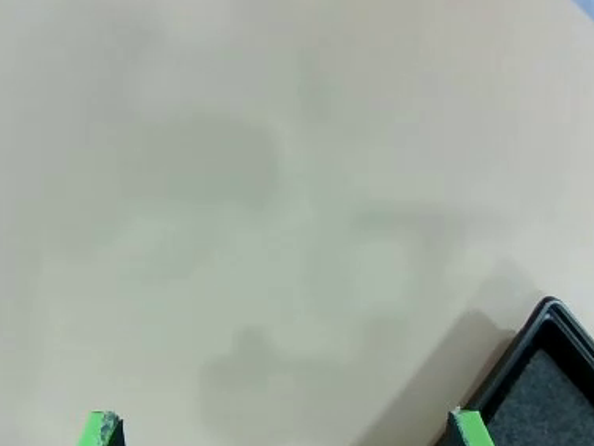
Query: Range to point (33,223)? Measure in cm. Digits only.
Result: 25.1
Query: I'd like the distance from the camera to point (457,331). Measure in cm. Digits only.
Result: 28.5
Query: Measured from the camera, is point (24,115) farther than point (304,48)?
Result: Nope.
